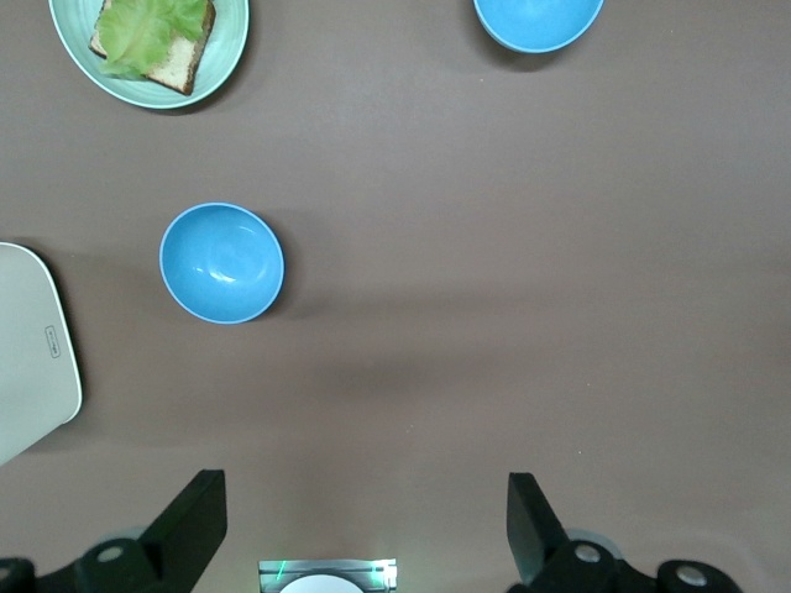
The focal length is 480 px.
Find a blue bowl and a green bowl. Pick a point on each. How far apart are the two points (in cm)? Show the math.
Blue bowl: at (220, 256), depth ~ 55.8 cm
Green bowl: at (215, 71), depth ~ 51.6 cm
Difference in the image plane ~ 19.8 cm
Depth difference = 55.8 - 51.6 = 4.2 cm
Distance = sqrt(difference in the image plane**2 + depth difference**2) = sqrt(19.8**2 + 4.2**2) = 20.2 cm
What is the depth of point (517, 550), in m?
0.136
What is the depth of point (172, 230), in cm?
51.1
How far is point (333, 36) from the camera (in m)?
0.521
